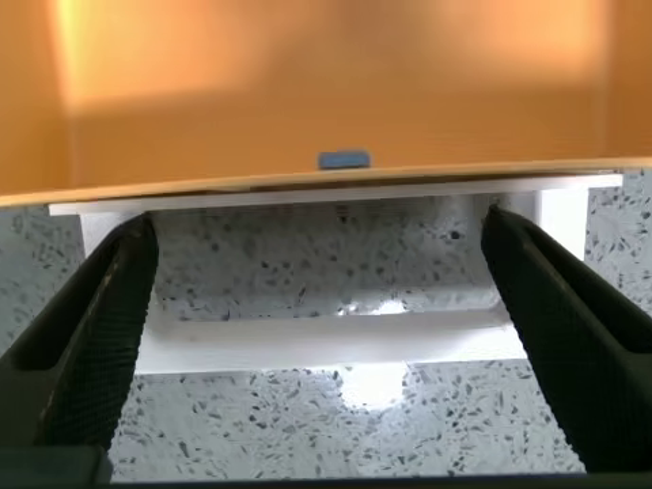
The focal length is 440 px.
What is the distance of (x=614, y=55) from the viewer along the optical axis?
151 millimetres

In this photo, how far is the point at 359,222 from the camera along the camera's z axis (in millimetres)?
168

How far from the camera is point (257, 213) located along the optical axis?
0.17 meters

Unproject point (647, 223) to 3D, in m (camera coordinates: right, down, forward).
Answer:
(0.120, -0.008, 0.176)

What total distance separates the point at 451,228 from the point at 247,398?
105 mm

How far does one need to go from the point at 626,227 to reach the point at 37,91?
213 mm

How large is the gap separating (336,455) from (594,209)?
140 millimetres

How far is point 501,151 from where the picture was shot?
0.15 m

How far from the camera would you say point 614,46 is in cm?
15.1

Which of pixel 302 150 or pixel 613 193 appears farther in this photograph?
pixel 613 193

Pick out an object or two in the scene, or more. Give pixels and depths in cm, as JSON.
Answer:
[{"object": "white loop handle", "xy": [321, 338], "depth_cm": 14.7}]

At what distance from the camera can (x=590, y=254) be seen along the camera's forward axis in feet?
0.58

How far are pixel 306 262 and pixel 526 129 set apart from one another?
0.09 m

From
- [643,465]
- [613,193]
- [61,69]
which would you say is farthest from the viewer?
[613,193]

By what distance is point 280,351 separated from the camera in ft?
0.48

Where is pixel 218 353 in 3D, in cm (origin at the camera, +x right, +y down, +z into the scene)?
(-3.8, 3.8, 15.0)

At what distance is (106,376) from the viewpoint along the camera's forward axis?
0.08 meters

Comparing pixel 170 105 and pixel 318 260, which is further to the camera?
pixel 318 260
